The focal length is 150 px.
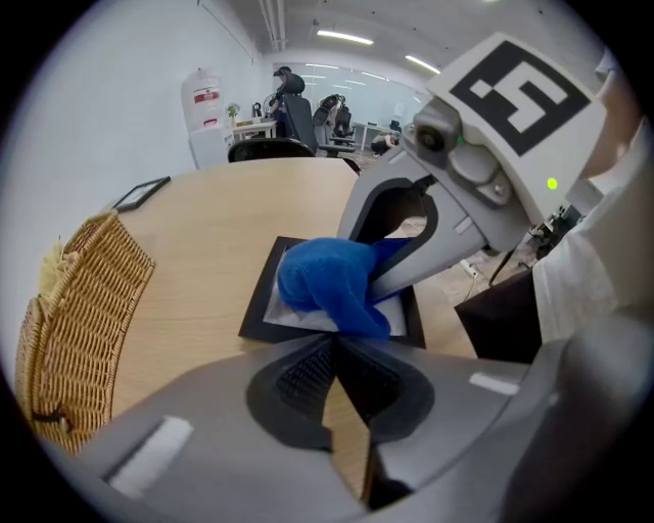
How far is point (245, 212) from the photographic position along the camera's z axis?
0.718 ft

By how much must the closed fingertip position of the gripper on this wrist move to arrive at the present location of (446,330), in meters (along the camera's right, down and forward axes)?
(0.116, 0.020, 0.020)

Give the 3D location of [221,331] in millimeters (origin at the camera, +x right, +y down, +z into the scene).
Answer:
(-95, 63, 113)

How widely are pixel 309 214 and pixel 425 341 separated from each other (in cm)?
21.9

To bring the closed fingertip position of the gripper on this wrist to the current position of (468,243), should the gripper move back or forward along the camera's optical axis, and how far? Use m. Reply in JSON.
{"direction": "back", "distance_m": 0.024}

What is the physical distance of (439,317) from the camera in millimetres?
139

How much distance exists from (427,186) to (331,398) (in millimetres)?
181

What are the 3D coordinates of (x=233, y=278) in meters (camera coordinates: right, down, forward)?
(-0.100, 0.018, 0.147)

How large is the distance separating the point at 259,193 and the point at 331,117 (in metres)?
3.96

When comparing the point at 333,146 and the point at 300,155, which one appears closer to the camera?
the point at 300,155

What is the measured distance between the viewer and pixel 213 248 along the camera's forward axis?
0.554 feet

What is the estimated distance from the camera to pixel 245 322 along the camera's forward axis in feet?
0.38

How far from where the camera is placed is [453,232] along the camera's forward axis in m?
0.09

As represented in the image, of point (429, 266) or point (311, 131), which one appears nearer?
point (429, 266)

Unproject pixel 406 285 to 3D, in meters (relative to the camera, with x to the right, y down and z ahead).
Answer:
(0.060, 0.019, 0.111)

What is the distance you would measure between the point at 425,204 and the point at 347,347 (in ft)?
0.37

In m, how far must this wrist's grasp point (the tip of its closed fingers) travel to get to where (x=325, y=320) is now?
0.02

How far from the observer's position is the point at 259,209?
22.5 cm

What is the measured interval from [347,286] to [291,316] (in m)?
0.06

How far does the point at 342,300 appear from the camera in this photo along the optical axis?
3.83 inches

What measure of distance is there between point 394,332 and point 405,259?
2.62 inches

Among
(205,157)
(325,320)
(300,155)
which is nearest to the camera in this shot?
(325,320)

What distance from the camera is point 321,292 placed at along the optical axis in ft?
0.32

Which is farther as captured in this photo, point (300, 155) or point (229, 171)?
point (300, 155)

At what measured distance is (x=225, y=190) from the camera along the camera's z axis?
26.3 cm

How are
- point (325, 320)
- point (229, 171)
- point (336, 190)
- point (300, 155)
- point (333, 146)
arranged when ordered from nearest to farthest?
1. point (325, 320)
2. point (336, 190)
3. point (229, 171)
4. point (300, 155)
5. point (333, 146)

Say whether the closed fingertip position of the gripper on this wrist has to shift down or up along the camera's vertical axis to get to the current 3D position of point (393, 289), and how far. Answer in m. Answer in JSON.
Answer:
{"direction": "up", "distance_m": 0.031}
